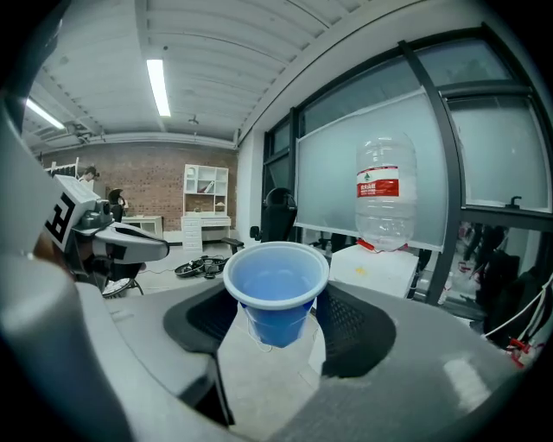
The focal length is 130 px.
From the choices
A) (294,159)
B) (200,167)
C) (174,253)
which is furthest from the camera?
(200,167)

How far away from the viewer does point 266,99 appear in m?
1.616

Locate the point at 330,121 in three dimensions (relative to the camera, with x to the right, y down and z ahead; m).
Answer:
(0.615, -1.105, 1.227)

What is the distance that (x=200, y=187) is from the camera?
8.434 feet

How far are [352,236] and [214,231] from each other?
2.742m

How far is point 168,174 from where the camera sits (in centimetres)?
228.3

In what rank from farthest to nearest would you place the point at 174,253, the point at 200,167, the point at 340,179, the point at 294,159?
the point at 200,167, the point at 174,253, the point at 294,159, the point at 340,179

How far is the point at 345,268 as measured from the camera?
421mm

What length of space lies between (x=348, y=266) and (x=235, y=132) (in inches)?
131.36

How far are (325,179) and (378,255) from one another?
1.114 m

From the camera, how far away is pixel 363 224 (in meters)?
0.431

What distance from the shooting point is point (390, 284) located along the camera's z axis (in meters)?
0.280

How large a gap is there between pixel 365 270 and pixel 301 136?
1.830 m

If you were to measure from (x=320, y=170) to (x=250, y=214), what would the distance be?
146.7 centimetres

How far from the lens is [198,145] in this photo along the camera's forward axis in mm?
2517

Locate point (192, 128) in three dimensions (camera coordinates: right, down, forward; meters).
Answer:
(-1.829, -1.956, 2.213)

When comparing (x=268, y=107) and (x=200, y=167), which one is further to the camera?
(x=200, y=167)

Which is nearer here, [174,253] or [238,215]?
[174,253]

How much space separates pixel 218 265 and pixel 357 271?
1.755 meters

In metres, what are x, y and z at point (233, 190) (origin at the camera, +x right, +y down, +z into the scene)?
(-1.032, -0.670, 3.032)

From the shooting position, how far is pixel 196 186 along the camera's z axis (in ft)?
8.214

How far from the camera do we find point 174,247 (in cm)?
237.2
